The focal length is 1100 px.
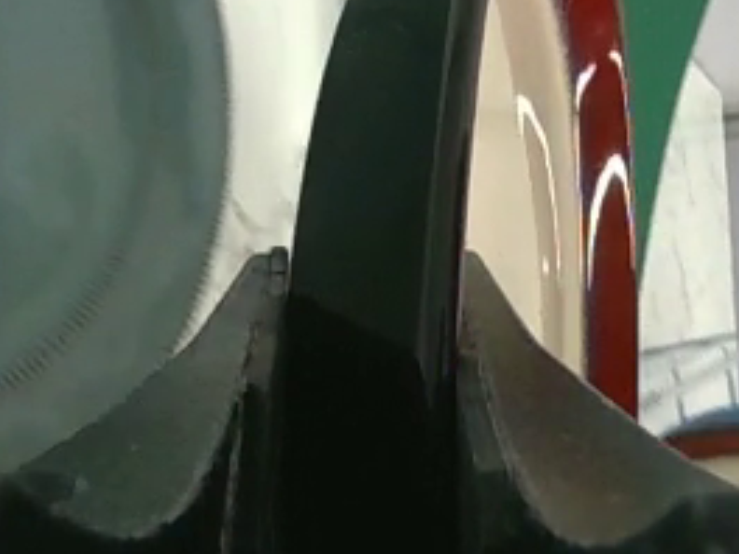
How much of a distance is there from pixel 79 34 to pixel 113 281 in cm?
7.1

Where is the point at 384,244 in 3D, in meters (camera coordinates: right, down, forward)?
(0.002, -0.003, 0.109)

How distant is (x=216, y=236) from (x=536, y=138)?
135 millimetres

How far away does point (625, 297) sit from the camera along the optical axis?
281 millimetres

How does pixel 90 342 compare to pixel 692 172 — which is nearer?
pixel 90 342

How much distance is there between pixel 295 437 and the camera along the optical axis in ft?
0.38

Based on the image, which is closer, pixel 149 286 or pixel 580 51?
pixel 580 51

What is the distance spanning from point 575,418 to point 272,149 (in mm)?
308

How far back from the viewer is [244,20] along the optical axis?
378 millimetres

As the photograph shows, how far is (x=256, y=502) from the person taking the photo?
10.7 centimetres

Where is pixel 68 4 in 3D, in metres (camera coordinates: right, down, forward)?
(-0.086, -0.078, 0.306)

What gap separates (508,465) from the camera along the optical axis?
80 millimetres

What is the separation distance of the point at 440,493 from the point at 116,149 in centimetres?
23.9

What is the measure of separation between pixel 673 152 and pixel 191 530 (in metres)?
0.81

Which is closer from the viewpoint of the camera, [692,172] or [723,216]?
[692,172]

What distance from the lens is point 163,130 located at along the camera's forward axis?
1.046ft

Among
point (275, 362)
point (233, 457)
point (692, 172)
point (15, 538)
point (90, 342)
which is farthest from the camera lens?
point (692, 172)

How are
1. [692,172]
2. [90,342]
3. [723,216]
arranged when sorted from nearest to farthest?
[90,342], [692,172], [723,216]

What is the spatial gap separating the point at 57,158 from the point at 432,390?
22.0 centimetres

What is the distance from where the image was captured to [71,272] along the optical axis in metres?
0.30

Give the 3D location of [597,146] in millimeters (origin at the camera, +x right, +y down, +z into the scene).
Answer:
(54, -31, 257)

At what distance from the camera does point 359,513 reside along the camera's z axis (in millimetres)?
108

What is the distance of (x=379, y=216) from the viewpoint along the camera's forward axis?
0.363 feet
